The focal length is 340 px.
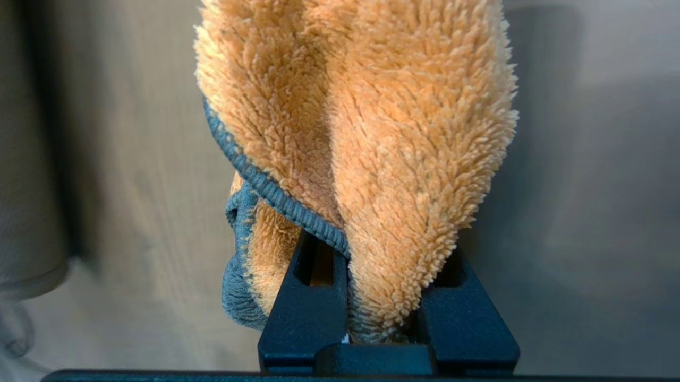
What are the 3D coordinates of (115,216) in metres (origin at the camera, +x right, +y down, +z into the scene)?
(-0.142, 0.015, 0.214)

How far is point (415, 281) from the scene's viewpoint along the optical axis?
0.07 m

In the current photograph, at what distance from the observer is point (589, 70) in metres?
0.07

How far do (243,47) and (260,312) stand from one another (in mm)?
90

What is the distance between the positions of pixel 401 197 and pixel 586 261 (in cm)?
5.9

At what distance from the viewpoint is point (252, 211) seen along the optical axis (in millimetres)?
104

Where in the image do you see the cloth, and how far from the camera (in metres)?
[372, 149], 0.068 metres

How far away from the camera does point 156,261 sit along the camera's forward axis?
0.21 meters

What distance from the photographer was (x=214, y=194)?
0.16m

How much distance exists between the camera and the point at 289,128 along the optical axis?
0.07 m

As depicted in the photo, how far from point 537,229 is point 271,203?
72mm

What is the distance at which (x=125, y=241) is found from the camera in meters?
0.22

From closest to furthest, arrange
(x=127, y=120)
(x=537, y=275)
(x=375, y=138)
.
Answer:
(x=375, y=138) → (x=537, y=275) → (x=127, y=120)

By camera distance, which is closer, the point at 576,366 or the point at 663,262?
the point at 663,262

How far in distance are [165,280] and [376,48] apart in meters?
0.21

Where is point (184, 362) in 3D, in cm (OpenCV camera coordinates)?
(-11.8, 12.9, 25.8)

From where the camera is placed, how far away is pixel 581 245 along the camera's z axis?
8.8 cm

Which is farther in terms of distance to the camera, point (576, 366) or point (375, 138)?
point (576, 366)
